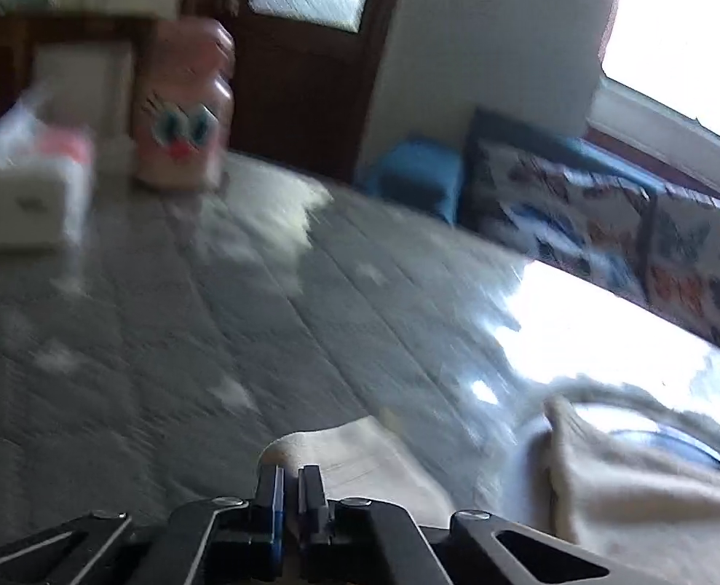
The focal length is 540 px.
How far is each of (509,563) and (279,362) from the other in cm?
22.1

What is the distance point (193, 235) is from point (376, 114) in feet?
5.43

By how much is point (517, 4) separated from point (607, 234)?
86.0cm

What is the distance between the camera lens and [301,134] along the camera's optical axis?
7.150 ft

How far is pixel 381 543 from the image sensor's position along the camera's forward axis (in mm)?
86

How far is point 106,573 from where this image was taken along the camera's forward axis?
0.235 feet

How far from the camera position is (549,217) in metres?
1.66

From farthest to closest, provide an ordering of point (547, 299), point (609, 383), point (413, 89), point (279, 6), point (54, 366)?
1. point (279, 6)
2. point (413, 89)
3. point (547, 299)
4. point (609, 383)
5. point (54, 366)

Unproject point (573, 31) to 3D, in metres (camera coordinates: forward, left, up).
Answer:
(1.689, -0.792, 0.947)

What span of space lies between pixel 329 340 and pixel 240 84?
212.9cm

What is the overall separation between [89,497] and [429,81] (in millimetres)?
1908

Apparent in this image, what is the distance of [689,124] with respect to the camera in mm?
2196

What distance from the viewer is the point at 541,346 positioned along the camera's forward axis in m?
0.39

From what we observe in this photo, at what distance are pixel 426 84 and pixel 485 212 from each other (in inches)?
22.63

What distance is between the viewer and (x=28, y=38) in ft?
4.41

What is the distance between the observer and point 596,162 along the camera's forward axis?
171.2 centimetres

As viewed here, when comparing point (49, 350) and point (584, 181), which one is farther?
point (584, 181)

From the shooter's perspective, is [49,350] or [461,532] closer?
[461,532]

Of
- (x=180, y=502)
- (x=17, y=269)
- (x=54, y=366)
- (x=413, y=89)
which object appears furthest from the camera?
(x=413, y=89)

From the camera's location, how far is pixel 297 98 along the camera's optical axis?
7.011ft

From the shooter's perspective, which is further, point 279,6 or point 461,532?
point 279,6

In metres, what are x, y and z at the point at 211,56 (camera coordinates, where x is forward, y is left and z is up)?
(0.422, 0.121, 0.206)

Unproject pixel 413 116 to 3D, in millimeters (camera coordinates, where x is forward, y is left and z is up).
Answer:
(1899, -204, 639)
